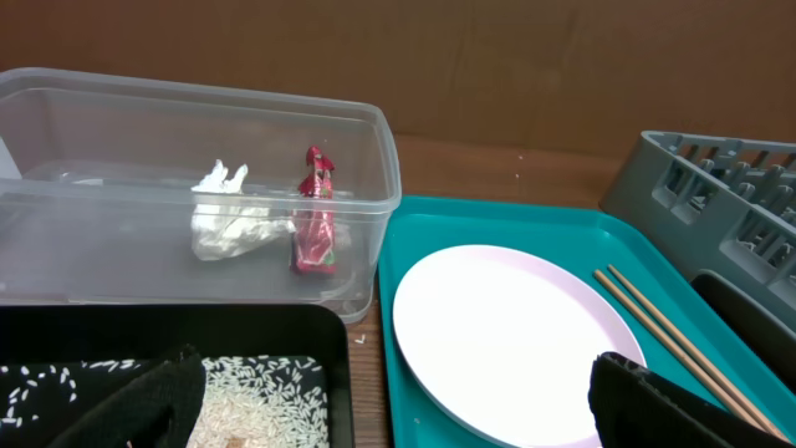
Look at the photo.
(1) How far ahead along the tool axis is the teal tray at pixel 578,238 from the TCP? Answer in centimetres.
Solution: Roughly 32.5 cm.
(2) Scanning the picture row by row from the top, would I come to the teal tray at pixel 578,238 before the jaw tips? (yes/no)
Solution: Yes.
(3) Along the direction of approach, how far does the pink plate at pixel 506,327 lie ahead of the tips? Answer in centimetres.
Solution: That'd be 17.8 cm.
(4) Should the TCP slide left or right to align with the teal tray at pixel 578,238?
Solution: Right, judging by the image.
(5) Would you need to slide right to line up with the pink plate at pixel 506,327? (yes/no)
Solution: Yes.
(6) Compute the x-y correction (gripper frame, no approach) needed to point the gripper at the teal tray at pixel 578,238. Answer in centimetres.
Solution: The alignment correction needed for the teal tray at pixel 578,238 in the end effector's frame is 19.9 cm to the right and 13.8 cm down.
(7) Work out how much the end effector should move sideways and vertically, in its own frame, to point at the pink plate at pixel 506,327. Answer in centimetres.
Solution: Shift 8.5 cm to the right and 13.9 cm down.
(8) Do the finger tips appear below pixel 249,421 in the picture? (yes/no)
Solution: No.
